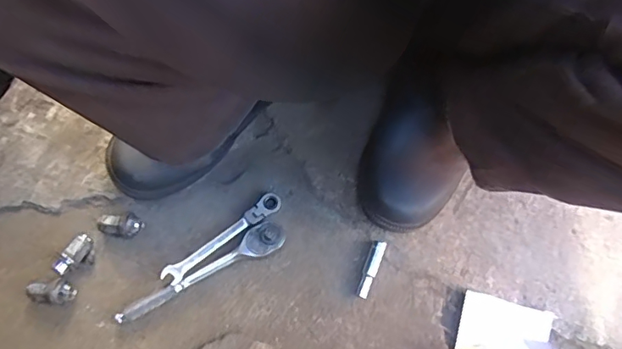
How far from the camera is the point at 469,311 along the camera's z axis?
565 millimetres

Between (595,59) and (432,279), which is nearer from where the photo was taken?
(595,59)

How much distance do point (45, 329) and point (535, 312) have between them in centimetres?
53.5

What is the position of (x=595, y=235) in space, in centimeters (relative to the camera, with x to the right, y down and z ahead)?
(33.2, 7.2, 59.7)

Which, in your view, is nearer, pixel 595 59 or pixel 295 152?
pixel 595 59

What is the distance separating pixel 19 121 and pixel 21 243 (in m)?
0.147

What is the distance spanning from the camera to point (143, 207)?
59.3cm

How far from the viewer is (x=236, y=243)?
566 millimetres

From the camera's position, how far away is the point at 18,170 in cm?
59.0

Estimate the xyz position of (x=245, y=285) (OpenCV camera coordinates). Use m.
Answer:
(-0.073, 0.124, 0.568)

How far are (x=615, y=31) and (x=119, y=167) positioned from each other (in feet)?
1.485

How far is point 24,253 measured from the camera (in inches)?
22.46

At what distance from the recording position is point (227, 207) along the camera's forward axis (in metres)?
0.591

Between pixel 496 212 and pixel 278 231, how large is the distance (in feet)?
0.839

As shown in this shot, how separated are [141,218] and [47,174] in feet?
0.394

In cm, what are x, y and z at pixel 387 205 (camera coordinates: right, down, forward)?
(8.3, 3.3, 55.1)

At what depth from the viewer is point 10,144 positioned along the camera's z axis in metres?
0.599

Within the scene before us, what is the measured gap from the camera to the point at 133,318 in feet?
1.782

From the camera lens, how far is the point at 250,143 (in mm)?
615

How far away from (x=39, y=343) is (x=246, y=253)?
0.771 ft
